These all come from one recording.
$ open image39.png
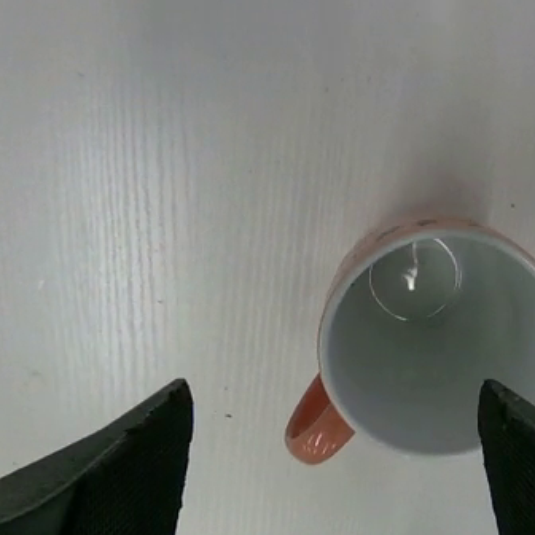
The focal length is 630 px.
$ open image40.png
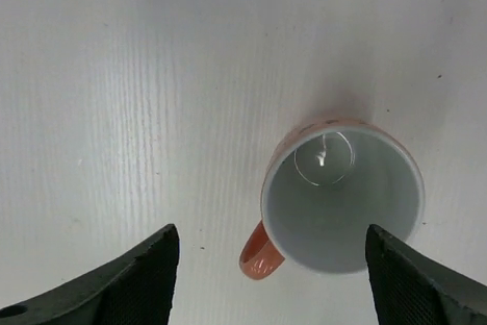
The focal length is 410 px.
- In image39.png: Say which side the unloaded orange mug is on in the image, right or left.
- right
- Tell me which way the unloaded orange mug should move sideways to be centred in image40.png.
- left
